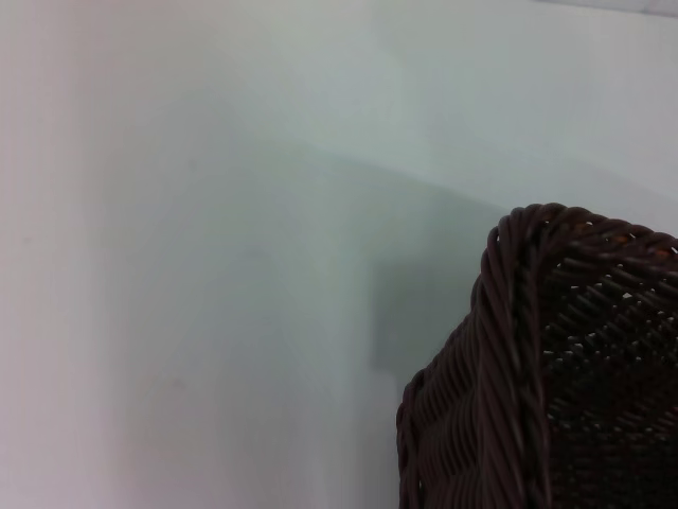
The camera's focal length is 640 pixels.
Question: Let me know whether pixel x=299, y=309 is farther from the camera than 18 centimeters. Answer in JSON.
Answer: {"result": true}

Question: I'd like the distance from the camera to pixel x=286, y=323. (in cm) Answer in JSON.
Answer: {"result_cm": 31.6}

Question: Depth reading at pixel x=627, y=105? (in cm) Answer in JSON.
Answer: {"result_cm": 45.2}

Question: I'm trying to figure out how much farther back pixel x=246, y=35 is than pixel x=156, y=295. Any idea? (in cm) Answer in JSON.
Answer: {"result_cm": 5.9}

Question: distance from camera to pixel x=233, y=106? (in cm) Answer in JSON.
Answer: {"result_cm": 34.6}

Question: What's the camera's distance to pixel x=308, y=57? (in cm) Answer in JSON.
Answer: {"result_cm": 37.3}

